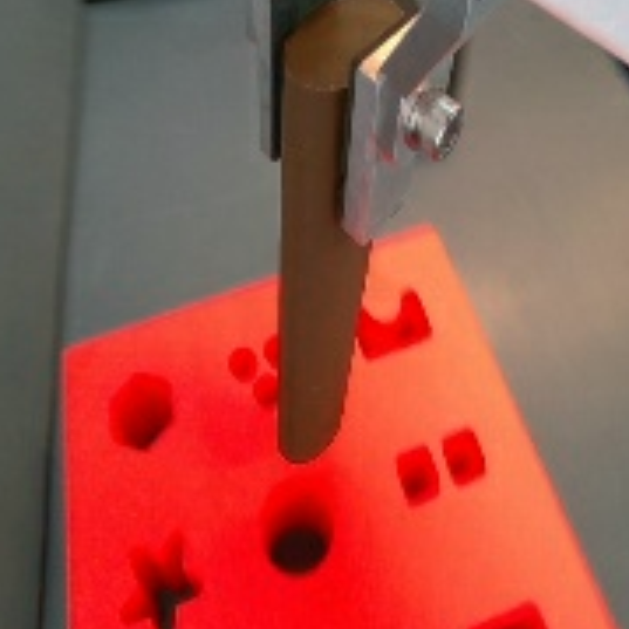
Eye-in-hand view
### By what amount is the surface at (x=124, y=149) deeper than the surface at (x=82, y=367) (centimetres)? Round it.
15cm

### Using depth, how far is the surface at (x=549, y=65) from the surface at (x=1, y=398) (centimetres)? Round it.
49cm

### Is the surface at (x=532, y=163) less than 29cm away from where the picture was taken?
nope

### The surface at (x=549, y=65) is how far from the camera (centimetres)? Round it.
50cm

### Work out whether the surface at (x=240, y=455) or the surface at (x=384, y=187) is the more distant one.
the surface at (x=240, y=455)

### Guess how far the surface at (x=1, y=398) is from the lens. In centimetres, please. Round it.
32cm

### Distance between the surface at (x=124, y=149) and the surface at (x=82, y=367) please
In centimetres, please. Round it.
20cm

